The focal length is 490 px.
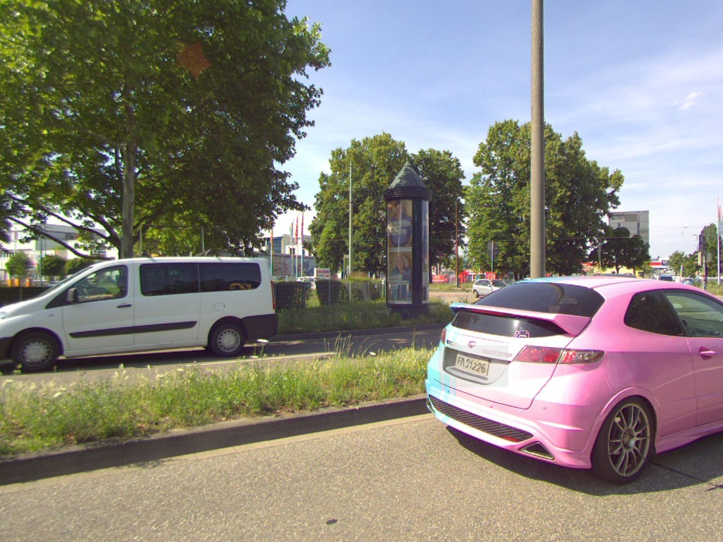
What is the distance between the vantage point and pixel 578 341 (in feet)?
11.2

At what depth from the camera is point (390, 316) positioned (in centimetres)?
1489

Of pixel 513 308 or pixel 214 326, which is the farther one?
pixel 214 326

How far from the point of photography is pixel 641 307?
4023 mm

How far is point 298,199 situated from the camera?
20015 mm

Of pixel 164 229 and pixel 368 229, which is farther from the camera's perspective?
pixel 368 229

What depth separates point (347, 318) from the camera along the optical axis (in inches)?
556

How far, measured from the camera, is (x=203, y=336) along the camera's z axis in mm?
9577

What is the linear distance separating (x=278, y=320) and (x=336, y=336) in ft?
7.95

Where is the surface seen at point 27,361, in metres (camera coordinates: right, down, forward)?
(-6.00, 1.56, 9.13)

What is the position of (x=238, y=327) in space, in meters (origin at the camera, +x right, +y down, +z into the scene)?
(-2.42, 1.08, 9.85)

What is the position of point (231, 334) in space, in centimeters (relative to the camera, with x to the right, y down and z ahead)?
(-254, 120, 981)

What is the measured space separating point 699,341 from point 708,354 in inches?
5.7

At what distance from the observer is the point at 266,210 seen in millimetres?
19631

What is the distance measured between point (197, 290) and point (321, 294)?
63.5ft

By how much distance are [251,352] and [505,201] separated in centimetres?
6048

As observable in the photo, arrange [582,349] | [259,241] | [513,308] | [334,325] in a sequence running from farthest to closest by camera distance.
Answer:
[259,241], [334,325], [513,308], [582,349]

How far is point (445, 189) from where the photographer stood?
79.1 meters

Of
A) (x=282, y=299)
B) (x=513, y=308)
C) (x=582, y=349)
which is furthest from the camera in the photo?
(x=282, y=299)

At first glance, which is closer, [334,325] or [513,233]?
[334,325]

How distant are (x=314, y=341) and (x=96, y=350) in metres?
4.46

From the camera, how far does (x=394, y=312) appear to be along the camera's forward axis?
50.3 ft

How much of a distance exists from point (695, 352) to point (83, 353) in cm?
895
